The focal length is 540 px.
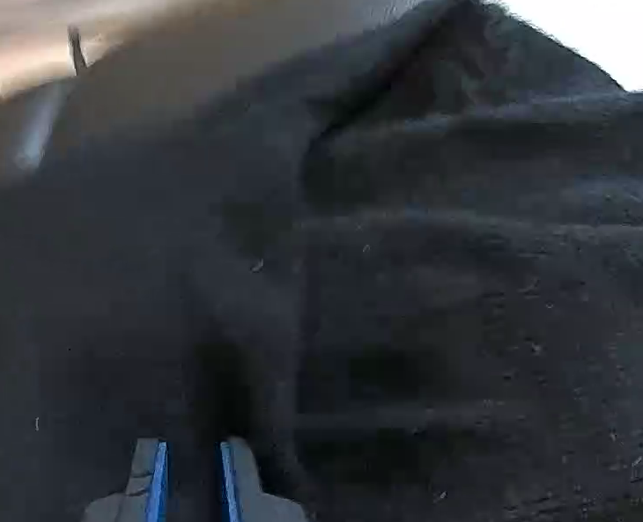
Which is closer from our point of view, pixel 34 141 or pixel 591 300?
pixel 591 300

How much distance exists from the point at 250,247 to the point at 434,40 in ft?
0.304

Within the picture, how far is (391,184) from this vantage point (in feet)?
0.468

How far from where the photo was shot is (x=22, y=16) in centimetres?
50.8

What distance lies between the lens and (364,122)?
158 millimetres

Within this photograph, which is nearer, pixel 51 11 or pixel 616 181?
pixel 616 181

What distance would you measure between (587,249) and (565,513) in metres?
0.058

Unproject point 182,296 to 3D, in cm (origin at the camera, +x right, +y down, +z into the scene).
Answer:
(-3.7, 0.9, 14.0)

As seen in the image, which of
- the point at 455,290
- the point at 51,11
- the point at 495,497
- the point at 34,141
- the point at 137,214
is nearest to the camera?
the point at 495,497

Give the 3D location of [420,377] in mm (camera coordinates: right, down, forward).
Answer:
(21, 24, 112)

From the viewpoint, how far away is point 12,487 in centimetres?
11.9

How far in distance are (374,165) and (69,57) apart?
0.482 m

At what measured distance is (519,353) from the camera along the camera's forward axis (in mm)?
107

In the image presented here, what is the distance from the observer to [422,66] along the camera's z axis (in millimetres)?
163

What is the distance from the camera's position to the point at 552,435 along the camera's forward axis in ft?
0.313

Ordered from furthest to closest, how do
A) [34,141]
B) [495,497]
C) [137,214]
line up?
[34,141]
[137,214]
[495,497]

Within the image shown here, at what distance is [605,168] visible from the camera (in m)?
0.127

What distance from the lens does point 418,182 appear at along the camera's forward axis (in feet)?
0.462

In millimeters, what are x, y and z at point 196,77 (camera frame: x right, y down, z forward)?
(-54, -87, 238)

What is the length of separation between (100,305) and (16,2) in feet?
1.830

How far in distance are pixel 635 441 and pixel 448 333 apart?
4.7cm

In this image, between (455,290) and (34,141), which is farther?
(34,141)

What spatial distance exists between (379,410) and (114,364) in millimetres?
73
